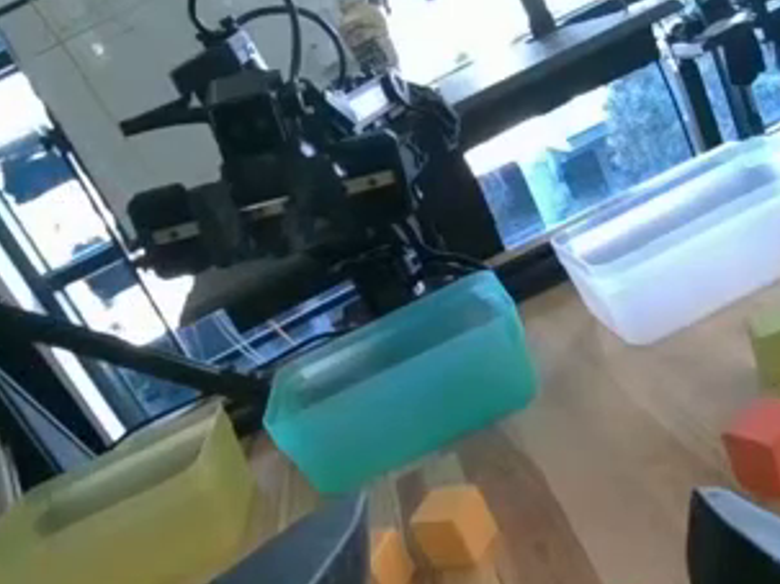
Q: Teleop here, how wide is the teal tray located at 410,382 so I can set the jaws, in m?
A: 0.176m
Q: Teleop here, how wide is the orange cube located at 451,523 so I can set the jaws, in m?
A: 0.041m
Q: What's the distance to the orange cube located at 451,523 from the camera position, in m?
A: 0.427m
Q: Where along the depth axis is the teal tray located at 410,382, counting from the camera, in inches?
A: 21.6in
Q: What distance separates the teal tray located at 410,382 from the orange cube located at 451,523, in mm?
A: 145mm
